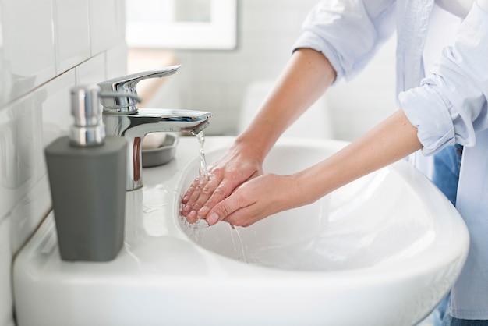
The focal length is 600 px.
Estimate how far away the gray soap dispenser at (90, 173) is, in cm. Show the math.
Endpoints: (88, 85), (82, 261)
True size ~ 15.2 cm
Size in the image = sqrt((88 - 82)**2 + (261 - 85)**2) = 176 px
Distance = focal length * true size / size in the image = 600 * 15.2 / 176 = 51.8 cm
